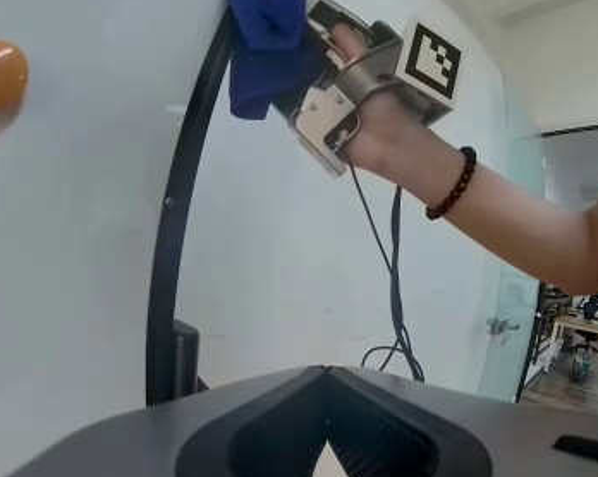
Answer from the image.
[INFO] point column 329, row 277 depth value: 661mm
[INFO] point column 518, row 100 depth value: 1288mm
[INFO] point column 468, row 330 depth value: 1005mm
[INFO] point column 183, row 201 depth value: 168mm
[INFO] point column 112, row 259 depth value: 137mm
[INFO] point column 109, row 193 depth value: 131mm
